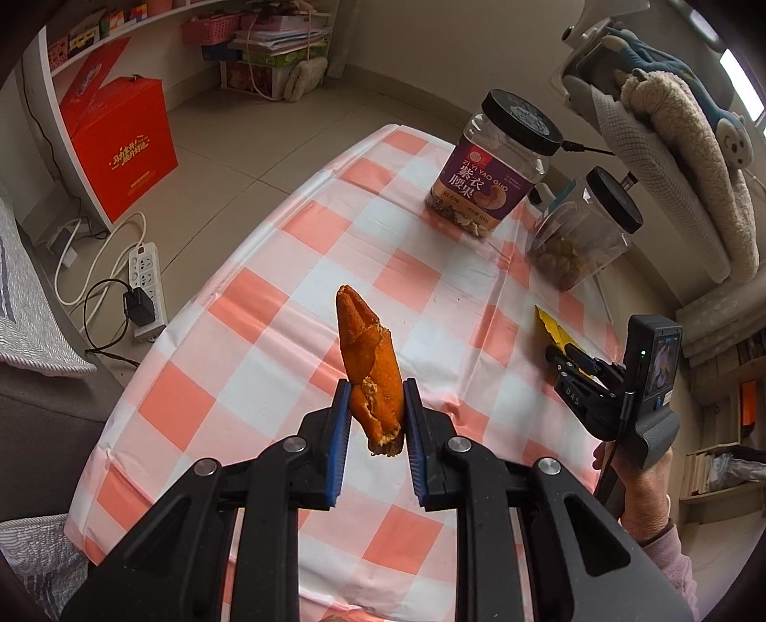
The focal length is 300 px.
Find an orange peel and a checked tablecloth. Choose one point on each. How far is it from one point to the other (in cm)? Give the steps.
Orange peel: at (369, 378), depth ≈ 10.6 cm
Checked tablecloth: at (268, 345), depth ≈ 23.9 cm
Offset in the image plane ≈ 8.9 cm
Depth offset = 23.9 - 10.6 = 13.3 cm
Straight-line distance = sqrt(offset in the image plane^2 + depth offset^2) = sqrt(8.9^2 + 13.3^2) = 16.0 cm
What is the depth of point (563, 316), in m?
0.34
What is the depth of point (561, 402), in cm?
28.9
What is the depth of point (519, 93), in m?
0.76
